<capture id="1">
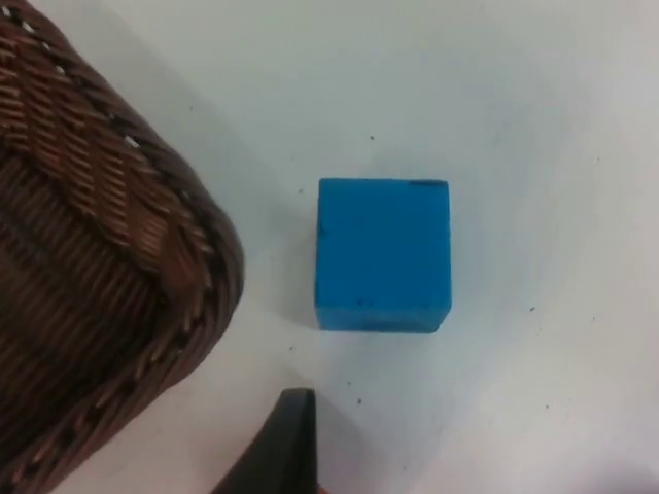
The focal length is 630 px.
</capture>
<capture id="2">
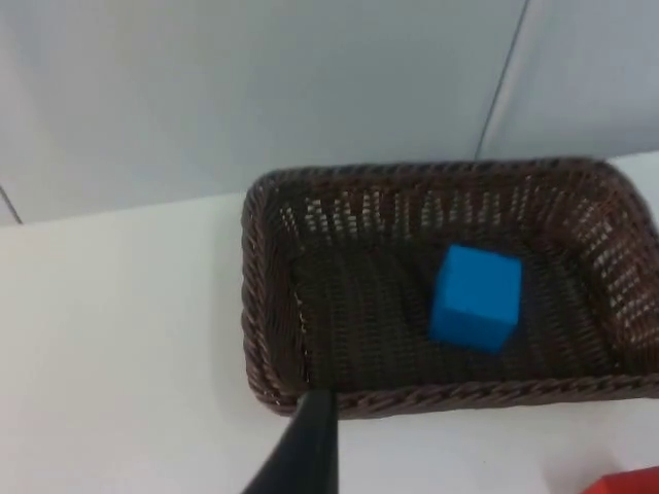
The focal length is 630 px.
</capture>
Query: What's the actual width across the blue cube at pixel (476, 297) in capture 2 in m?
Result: 0.056 m.
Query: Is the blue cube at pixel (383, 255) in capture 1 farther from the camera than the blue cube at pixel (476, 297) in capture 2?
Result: No.
